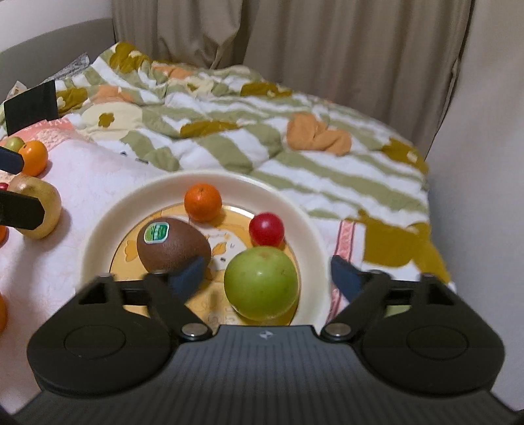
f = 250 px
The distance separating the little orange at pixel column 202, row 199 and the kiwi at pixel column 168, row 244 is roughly 0.066 m.
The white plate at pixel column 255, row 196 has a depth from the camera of 0.239 m.
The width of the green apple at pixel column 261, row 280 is 0.050 m.
